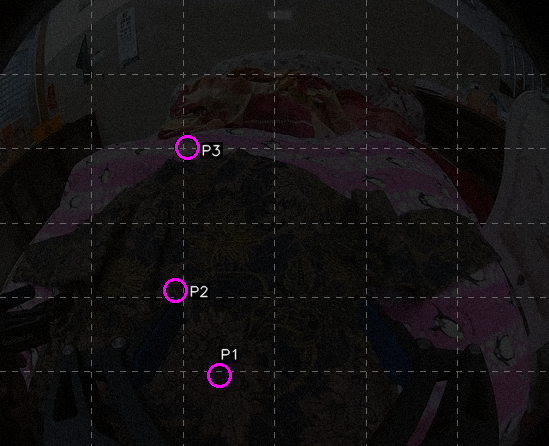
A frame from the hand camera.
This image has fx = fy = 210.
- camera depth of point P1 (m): 0.147
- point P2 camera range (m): 0.208
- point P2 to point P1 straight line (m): 0.105
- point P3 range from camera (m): 0.392
